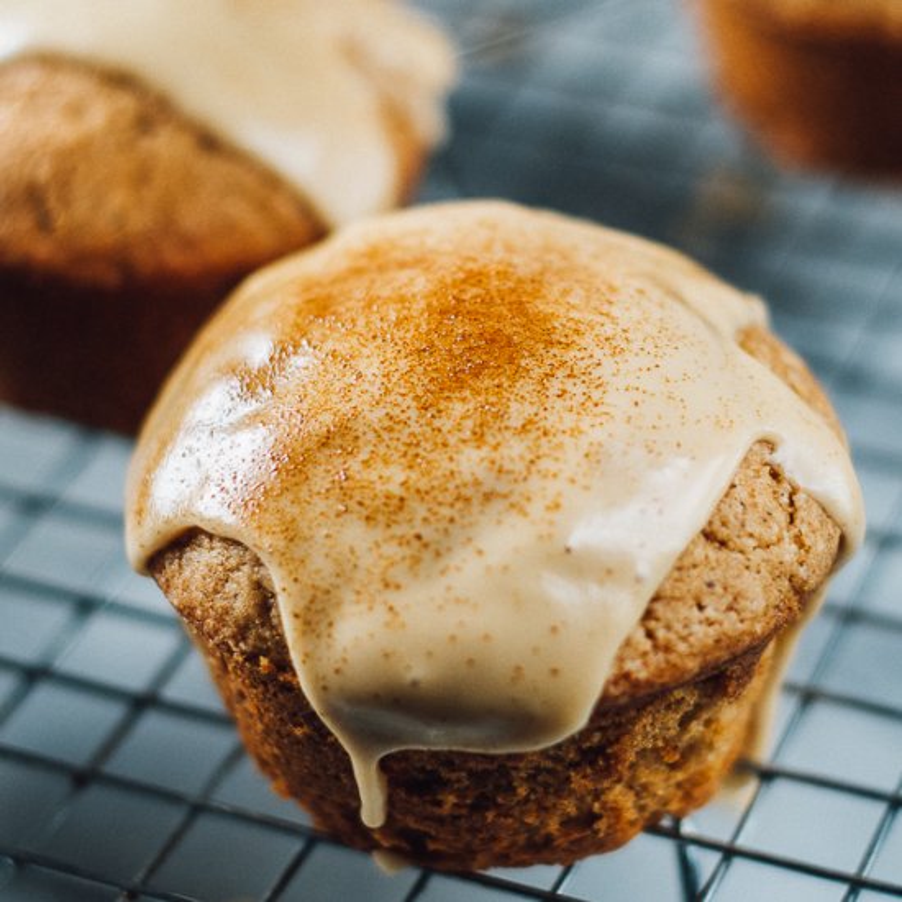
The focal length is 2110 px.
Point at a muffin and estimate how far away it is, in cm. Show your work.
Location: (491, 527)
Edges: (132, 487), (830, 571)
Size in pixels = sqrt((830 - 132)^2 + (571 - 487)^2) = 703 px
Real size: about 7.2 cm
Distance = focal length * real size / size in pixels = 2110 * 7.2 / 703 = 21.6 cm
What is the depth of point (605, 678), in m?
0.206
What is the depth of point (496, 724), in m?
0.206
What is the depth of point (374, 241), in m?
0.243
